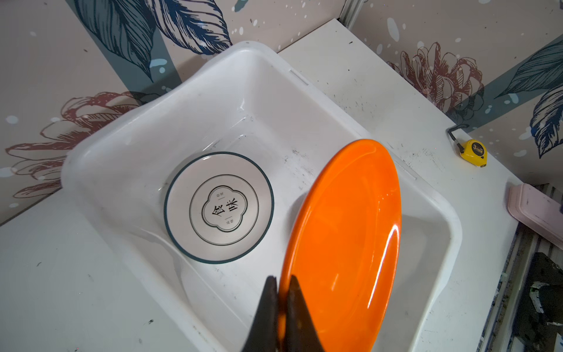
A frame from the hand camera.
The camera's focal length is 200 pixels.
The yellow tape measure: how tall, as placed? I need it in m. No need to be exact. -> 0.03 m
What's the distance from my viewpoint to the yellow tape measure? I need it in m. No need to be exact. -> 0.49 m
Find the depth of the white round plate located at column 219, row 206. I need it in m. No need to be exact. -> 0.35 m
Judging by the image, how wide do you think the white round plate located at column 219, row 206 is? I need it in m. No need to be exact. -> 0.18 m
